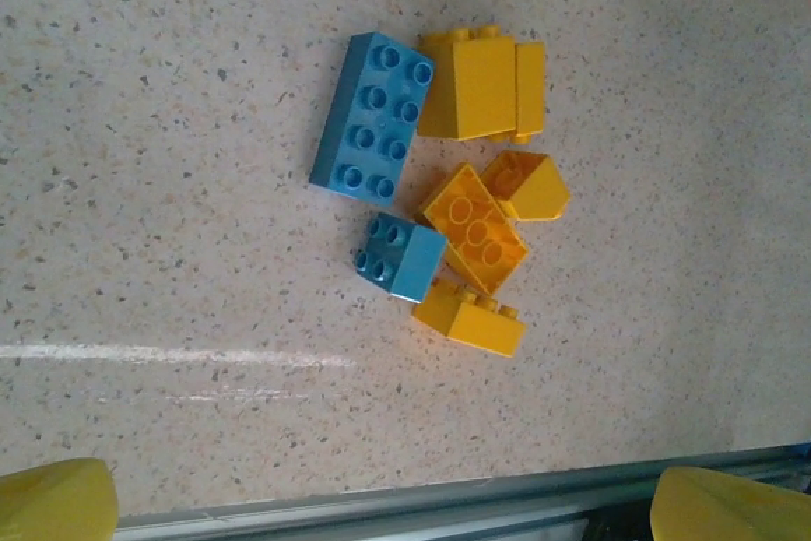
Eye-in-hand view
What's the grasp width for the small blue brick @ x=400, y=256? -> Somewhere near 3.6 centimeters.
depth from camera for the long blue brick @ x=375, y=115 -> Approximately 22.0 centimeters.
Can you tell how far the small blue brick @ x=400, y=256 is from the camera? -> Depth: 23.2 centimeters.
